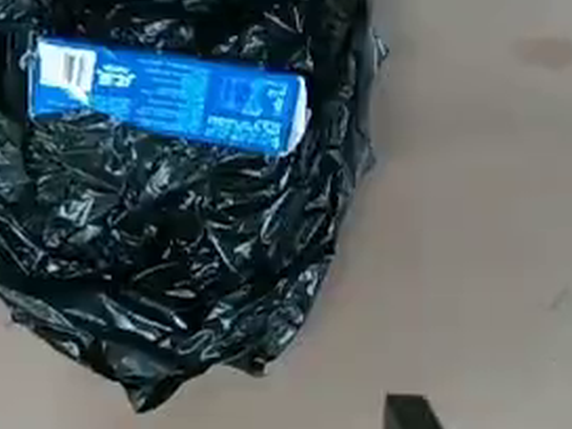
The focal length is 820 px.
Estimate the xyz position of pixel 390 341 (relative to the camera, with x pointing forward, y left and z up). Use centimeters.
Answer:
(69.2, -8.3, -10.2)

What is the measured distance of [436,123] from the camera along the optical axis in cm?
62.5

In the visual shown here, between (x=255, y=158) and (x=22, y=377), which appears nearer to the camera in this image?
(x=255, y=158)

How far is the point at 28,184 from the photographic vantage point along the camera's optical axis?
23.49 inches

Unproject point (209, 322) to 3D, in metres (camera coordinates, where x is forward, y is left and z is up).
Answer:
(0.606, 0.058, -0.079)

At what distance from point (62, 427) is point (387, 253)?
0.308 m

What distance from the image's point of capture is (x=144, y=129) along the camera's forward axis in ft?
1.744

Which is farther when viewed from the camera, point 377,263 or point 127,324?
point 377,263

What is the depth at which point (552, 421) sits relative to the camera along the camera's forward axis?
74.1 centimetres

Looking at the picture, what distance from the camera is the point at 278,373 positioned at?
0.691m

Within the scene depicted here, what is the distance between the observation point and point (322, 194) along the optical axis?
600 millimetres

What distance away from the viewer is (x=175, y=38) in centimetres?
57.1

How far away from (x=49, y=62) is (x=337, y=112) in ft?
0.655

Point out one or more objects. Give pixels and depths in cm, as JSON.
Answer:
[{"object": "blue pack", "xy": [169, 93], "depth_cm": 52.6}, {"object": "black bag", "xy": [127, 257], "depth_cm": 62.6}]

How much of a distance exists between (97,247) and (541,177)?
0.345 m

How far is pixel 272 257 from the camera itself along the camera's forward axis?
0.618 meters

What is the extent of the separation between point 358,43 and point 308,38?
4.4 centimetres

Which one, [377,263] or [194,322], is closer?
[194,322]
